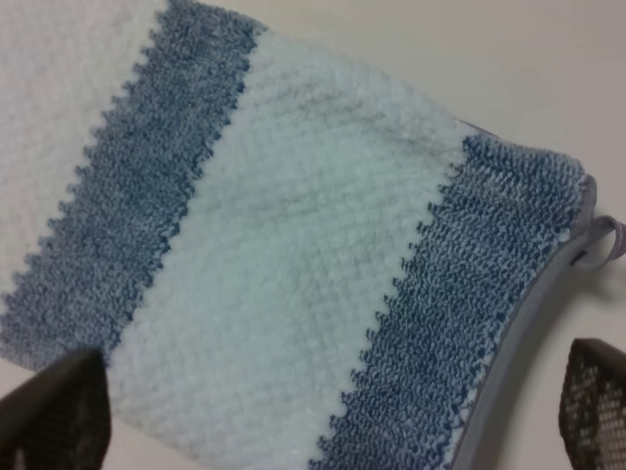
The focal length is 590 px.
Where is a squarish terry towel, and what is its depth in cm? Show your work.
Location: (298, 258)
Opposite edges: (156, 437), (328, 53)
Size in pixels = √((328 - 156)² + (437 - 53)²) = 421 px
Real size ≈ 16.3 cm
Depth = focal length × real size / size in pixels = 590 × 16.3 / 421 = 22.8 cm
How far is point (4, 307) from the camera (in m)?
0.233
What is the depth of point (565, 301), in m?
0.258
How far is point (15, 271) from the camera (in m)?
0.235
